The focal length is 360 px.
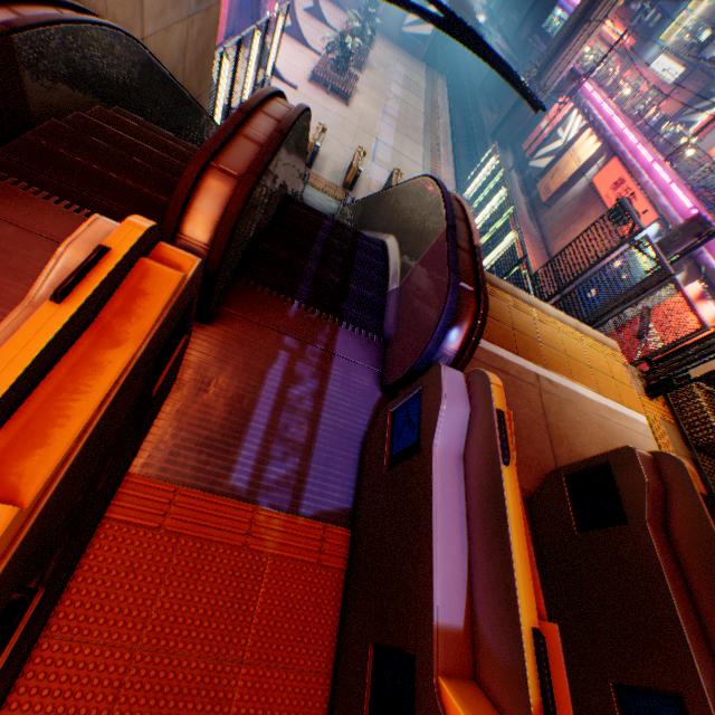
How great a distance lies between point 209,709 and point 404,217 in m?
4.83

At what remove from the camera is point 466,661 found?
144cm

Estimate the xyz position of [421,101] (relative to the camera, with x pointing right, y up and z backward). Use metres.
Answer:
(5.31, 21.21, -29.58)

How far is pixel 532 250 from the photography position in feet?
76.7

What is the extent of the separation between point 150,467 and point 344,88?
2598 centimetres

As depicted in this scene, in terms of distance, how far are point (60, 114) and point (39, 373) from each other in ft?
11.6

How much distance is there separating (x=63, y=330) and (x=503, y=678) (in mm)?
1983

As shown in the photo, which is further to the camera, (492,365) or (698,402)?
(698,402)

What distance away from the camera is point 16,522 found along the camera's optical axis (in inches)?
37.5

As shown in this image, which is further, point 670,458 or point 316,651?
point 670,458

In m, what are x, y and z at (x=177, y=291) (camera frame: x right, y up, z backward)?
(-0.81, 0.30, -1.61)

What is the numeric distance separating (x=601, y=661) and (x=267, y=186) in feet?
13.8

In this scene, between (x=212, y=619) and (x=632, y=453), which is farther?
(x=632, y=453)

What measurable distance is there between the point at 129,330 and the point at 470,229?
319cm

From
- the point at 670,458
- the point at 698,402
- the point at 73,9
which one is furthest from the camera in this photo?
the point at 698,402

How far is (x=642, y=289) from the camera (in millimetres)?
6332

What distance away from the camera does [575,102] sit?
27109 mm

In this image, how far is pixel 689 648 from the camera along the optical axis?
6.59 feet

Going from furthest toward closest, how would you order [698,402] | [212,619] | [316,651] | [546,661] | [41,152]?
[698,402]
[41,152]
[316,651]
[212,619]
[546,661]

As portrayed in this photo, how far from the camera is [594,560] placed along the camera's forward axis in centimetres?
262

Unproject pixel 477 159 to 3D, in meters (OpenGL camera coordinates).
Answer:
(10.87, 17.94, -32.34)

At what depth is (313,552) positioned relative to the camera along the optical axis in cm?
229

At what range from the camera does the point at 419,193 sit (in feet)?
14.8
